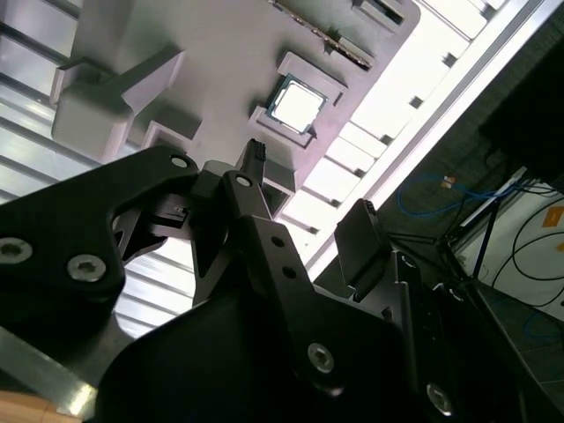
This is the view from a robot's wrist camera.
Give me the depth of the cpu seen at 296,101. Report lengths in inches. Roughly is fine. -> 11 inches.
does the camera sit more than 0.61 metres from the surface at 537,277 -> Yes.
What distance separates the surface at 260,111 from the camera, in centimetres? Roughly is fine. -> 28 centimetres.
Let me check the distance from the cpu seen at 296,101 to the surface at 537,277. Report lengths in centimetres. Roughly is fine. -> 157 centimetres.
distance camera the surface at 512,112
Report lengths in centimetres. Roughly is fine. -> 115 centimetres.
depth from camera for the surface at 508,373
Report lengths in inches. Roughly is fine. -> 3 inches.
